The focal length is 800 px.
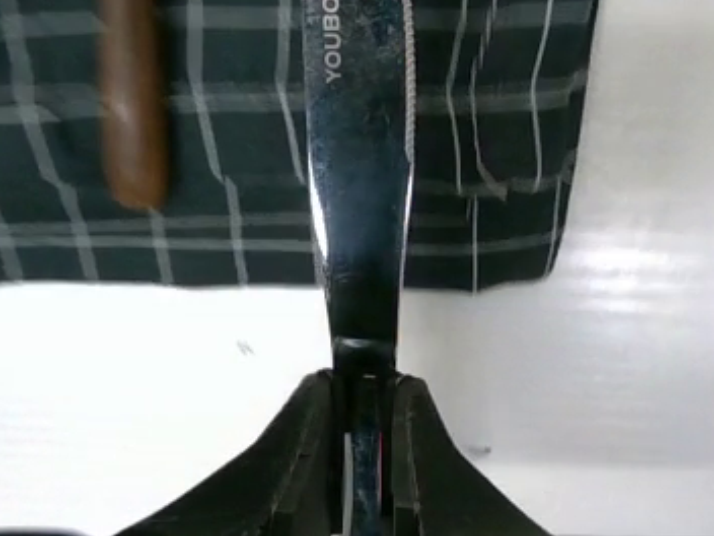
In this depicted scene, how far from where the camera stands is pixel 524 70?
0.15m

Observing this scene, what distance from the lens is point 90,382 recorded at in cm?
19.5

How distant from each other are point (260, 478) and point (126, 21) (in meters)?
0.09

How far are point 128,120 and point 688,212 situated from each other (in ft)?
0.38

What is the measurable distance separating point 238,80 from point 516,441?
11.0 centimetres

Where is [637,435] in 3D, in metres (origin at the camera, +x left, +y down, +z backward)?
(-0.071, 0.042, -0.195)

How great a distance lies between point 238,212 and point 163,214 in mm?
16

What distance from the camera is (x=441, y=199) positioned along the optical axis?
0.538ft

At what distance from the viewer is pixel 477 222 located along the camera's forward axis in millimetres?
166

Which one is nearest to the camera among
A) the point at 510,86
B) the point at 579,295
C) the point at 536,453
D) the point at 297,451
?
the point at 297,451

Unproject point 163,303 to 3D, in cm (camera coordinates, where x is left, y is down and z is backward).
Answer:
(4.4, 0.8, -18.4)

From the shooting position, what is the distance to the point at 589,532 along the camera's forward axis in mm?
211

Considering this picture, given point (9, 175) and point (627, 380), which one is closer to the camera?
point (9, 175)

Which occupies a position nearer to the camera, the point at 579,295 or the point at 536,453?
the point at 579,295

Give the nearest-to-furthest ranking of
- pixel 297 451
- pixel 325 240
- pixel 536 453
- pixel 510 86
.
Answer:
pixel 297 451 < pixel 325 240 < pixel 510 86 < pixel 536 453

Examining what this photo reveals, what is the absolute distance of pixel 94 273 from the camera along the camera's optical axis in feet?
0.59

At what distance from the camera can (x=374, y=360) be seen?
139mm

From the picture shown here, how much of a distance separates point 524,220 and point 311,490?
8.4 centimetres

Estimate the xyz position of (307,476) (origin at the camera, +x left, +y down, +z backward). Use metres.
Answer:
(0.006, 0.026, -0.099)

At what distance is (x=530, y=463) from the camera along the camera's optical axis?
0.659ft

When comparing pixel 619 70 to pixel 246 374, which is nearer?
pixel 619 70

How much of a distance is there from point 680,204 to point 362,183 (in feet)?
0.27

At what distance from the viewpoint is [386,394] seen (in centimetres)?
14.1
